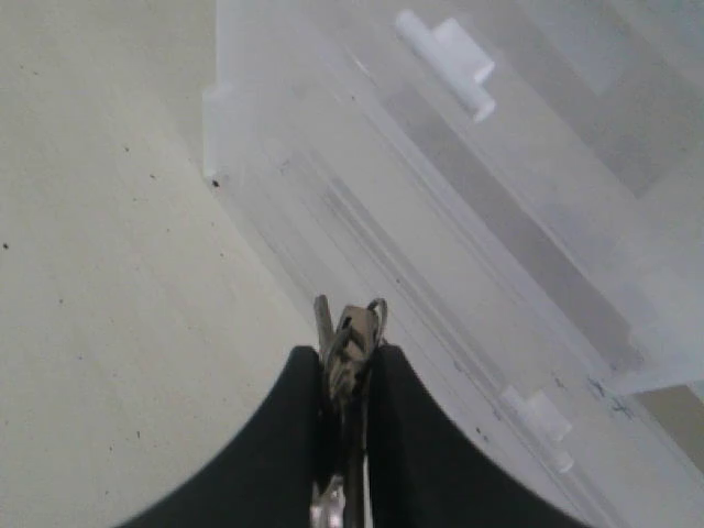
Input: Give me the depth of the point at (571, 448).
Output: around 269 mm
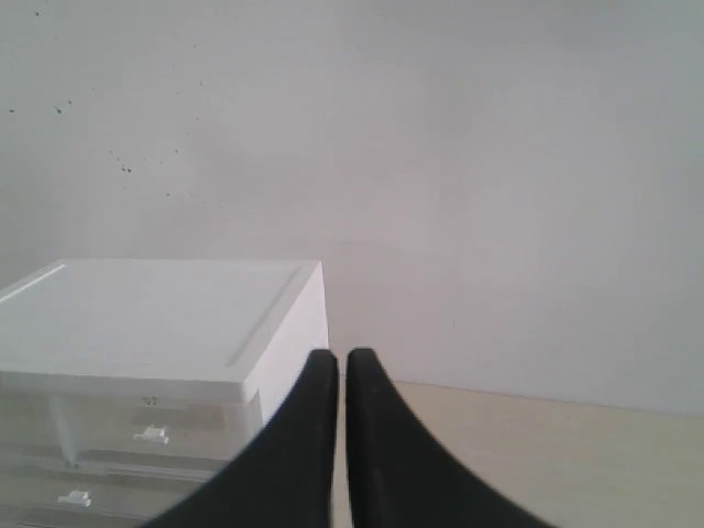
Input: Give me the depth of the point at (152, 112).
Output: around 727 mm
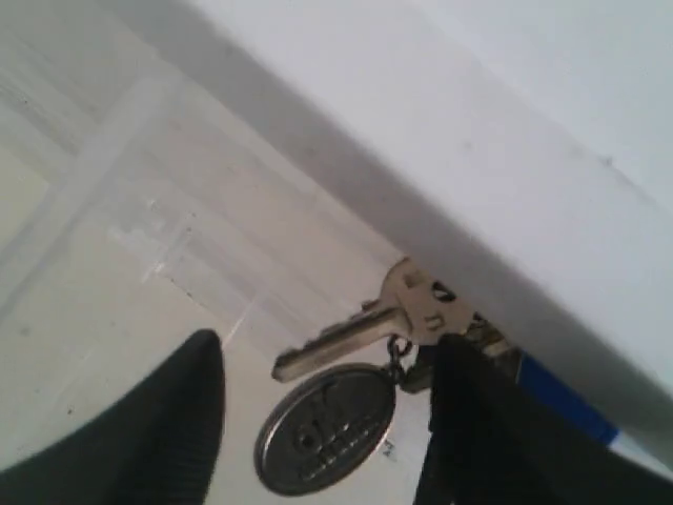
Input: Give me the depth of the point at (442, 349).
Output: around 109 mm
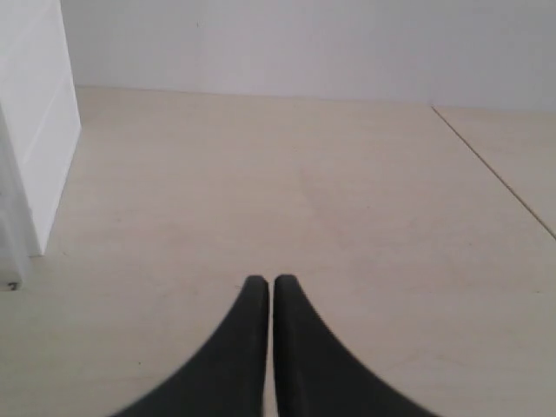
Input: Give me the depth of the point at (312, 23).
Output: around 604 mm
